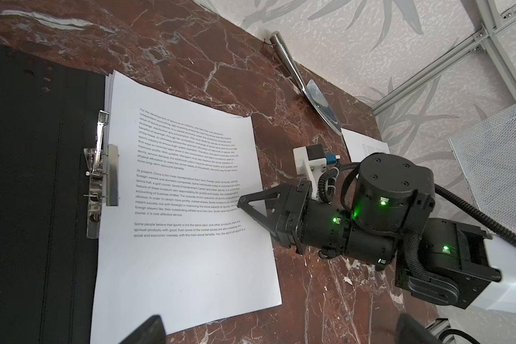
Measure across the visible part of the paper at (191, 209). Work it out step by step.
Physical size ≈ 31.1 cm
Endpoints: (185, 328), (198, 104)
Size in the image = √((198 − 185)² + (328 − 104)²) = 224 px
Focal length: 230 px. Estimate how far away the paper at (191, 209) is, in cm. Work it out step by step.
Distance from the camera = focal length × physical size / size in the image = 230 × 31.1 / 224 = 31.9 cm
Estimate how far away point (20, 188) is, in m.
0.228
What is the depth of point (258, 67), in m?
0.540
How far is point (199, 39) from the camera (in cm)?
45.0
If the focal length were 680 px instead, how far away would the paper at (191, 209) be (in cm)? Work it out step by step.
Distance from the camera = focal length × physical size / size in the image = 680 × 31.1 / 224 = 94.4 cm
